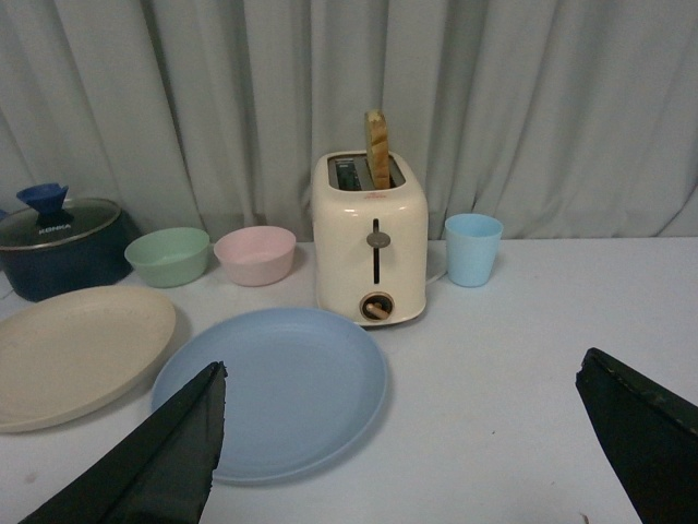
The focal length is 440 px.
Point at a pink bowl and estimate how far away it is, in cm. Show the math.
Location: (245, 245)
Opposite edges: (216, 255), (292, 255)
Size in pixels = 292 − 216 = 76 px
Actual size ≈ 11.2 cm
Depth = focal length × actual size / size in pixels = 440 × 11.2 / 76 = 64.8 cm
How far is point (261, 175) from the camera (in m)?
0.65
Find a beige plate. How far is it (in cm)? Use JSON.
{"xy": [79, 348], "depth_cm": 50.1}
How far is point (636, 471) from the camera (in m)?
0.08
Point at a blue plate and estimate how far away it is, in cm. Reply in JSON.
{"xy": [307, 382], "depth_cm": 44.7}
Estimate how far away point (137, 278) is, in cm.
64.1
